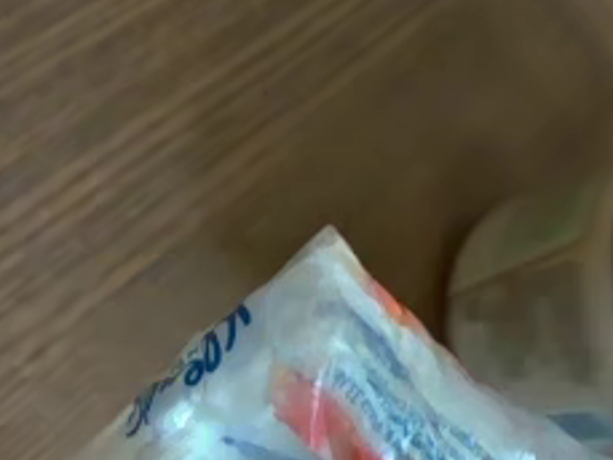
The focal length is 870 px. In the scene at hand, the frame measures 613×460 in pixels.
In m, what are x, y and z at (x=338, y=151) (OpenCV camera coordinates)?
(0.009, -0.020, 0.221)

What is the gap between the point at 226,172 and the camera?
0.205 metres

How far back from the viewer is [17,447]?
0.171 m

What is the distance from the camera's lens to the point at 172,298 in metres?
0.192

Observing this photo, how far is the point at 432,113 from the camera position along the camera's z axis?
9.39 inches

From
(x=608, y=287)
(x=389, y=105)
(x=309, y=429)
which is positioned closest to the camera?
(x=309, y=429)

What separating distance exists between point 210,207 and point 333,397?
115 mm

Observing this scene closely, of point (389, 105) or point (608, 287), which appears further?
point (389, 105)

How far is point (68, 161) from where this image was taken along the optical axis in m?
0.189

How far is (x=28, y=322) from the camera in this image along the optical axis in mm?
178

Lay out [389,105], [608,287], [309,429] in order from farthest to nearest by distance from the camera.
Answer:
[389,105]
[608,287]
[309,429]

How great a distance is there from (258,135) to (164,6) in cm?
3.6

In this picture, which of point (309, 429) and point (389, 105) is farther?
point (389, 105)

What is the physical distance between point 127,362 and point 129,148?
0.046m

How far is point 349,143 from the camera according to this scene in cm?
22.3

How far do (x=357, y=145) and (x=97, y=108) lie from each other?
0.065 meters

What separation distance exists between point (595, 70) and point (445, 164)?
77 millimetres

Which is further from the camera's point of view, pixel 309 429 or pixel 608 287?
pixel 608 287

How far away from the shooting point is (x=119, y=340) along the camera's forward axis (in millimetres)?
185

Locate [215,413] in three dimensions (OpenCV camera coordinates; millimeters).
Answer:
(-10, 20, 98)

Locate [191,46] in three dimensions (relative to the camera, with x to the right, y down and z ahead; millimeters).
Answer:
(-26, -43, 208)

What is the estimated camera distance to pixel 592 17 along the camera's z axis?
282 millimetres

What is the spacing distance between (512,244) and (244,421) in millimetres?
118
